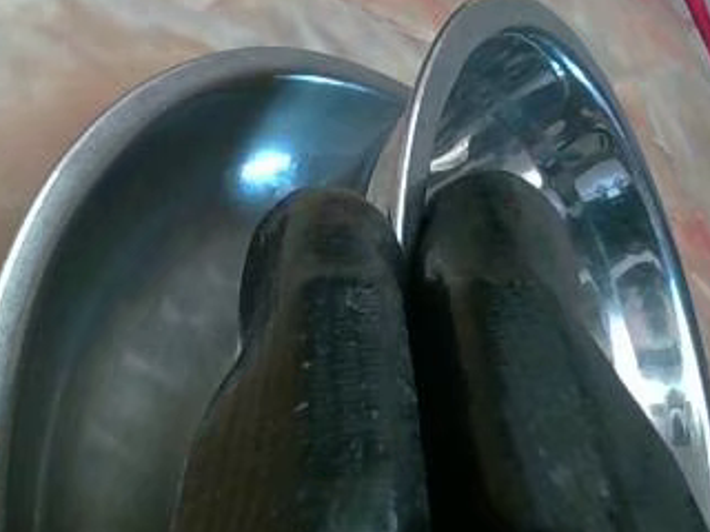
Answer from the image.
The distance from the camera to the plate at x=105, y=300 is 15cm.
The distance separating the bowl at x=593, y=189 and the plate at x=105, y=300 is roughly 11cm.
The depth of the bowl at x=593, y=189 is 20cm.
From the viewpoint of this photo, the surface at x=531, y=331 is 7cm away.
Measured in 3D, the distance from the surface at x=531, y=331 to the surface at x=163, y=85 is 10cm.
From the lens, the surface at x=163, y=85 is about 16cm away.
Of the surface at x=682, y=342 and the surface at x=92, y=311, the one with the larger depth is the surface at x=682, y=342.
